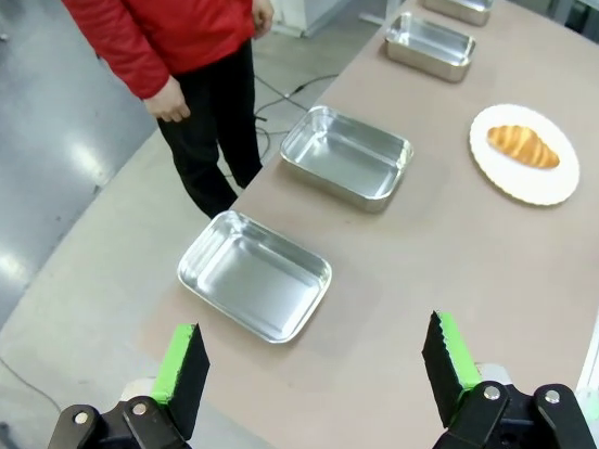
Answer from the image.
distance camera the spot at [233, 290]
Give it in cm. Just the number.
53.7
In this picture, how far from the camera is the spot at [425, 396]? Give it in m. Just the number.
0.458
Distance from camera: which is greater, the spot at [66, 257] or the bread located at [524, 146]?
spot at [66, 257]
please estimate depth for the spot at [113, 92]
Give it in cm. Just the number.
215.5
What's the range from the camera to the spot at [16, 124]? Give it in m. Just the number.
2.146
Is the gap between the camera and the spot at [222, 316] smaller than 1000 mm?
yes
